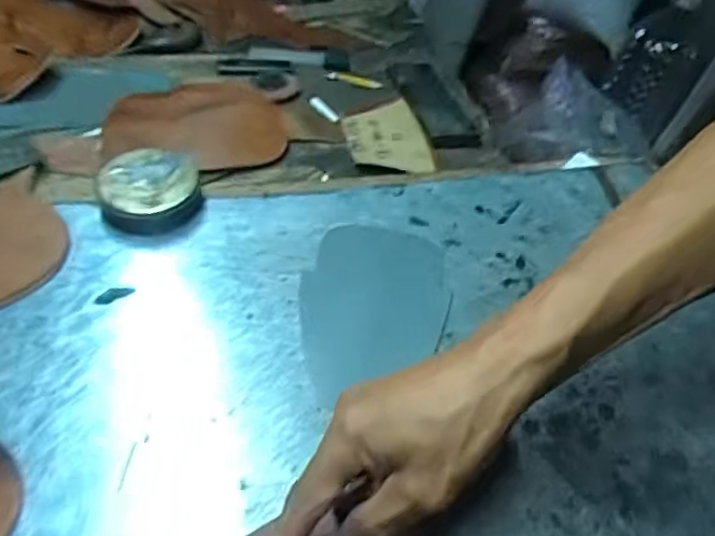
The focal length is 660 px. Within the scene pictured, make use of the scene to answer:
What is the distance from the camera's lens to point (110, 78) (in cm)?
68.8

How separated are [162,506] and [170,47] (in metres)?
0.560

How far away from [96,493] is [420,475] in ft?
0.603

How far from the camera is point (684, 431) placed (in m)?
0.412

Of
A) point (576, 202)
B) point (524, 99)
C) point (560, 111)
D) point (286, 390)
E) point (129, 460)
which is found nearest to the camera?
point (129, 460)

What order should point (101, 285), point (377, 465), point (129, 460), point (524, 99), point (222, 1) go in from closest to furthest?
point (377, 465) < point (129, 460) < point (101, 285) < point (222, 1) < point (524, 99)

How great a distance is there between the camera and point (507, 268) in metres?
0.497

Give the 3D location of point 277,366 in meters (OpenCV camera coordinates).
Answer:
(-0.052, 0.064, 0.427)

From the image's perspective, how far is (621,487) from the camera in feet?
1.261

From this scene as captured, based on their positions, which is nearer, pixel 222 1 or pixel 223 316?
pixel 223 316

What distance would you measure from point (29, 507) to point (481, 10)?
6.733ft

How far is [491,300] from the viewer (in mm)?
476

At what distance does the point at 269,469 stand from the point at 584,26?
73.78 inches

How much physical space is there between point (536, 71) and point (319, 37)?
1300mm

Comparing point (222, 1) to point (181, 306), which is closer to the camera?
point (181, 306)

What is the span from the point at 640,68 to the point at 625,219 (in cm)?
155.4

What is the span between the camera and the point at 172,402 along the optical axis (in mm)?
405

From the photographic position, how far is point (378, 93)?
69.0 centimetres

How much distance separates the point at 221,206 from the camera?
0.530 m

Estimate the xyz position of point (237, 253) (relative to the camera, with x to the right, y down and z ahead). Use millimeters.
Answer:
(-90, -11, 492)

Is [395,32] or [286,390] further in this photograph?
[395,32]

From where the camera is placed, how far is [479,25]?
2129 millimetres

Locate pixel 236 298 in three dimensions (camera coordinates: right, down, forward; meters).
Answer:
(-0.085, 0.021, 0.462)
